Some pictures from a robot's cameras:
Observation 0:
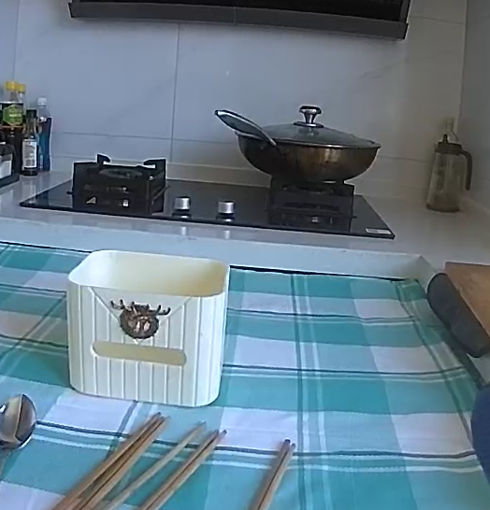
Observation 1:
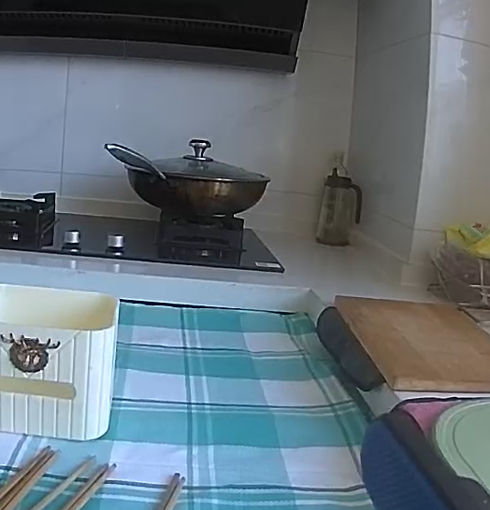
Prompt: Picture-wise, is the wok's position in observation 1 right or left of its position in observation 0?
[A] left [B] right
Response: A

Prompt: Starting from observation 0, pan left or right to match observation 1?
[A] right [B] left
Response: A

